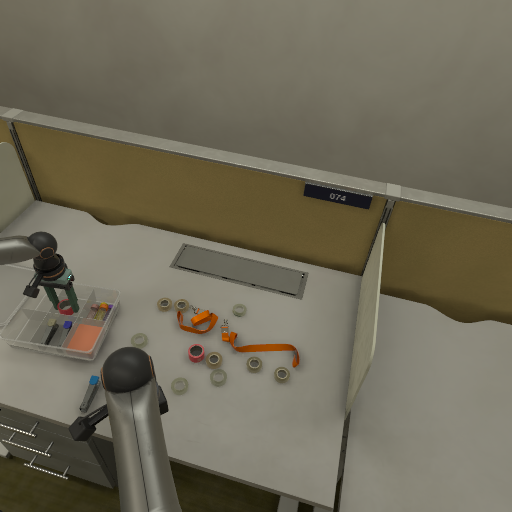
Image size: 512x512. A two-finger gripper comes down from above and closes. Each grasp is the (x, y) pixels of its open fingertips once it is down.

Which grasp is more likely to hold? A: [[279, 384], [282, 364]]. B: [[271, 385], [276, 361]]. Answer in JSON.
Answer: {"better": "A", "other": "slips"}

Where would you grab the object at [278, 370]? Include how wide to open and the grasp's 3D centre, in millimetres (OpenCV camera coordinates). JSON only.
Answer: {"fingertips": [[271, 372], [293, 377]], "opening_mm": 59, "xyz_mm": [70, 313, 1107]}

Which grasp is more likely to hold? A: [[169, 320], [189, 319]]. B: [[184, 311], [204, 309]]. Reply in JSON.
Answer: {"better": "A", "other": "misses"}

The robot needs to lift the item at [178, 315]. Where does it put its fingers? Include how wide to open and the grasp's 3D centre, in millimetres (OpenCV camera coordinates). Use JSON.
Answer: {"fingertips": [[168, 318], [190, 312]], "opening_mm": 66, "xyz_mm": [-222, 173, 1221]}

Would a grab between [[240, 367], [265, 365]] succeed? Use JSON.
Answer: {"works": true}

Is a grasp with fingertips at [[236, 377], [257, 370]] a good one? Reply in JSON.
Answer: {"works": false, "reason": "finger_hits_object"}

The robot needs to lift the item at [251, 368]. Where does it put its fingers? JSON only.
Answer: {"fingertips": [[243, 355], [262, 374]]}

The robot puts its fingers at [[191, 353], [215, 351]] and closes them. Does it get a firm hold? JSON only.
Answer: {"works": false, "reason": "finger_hits_object"}

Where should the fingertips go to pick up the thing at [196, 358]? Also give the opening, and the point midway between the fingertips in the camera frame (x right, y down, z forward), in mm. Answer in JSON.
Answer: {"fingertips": [[184, 356], [208, 353]], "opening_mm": 64, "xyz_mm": [-159, 266, 1131]}

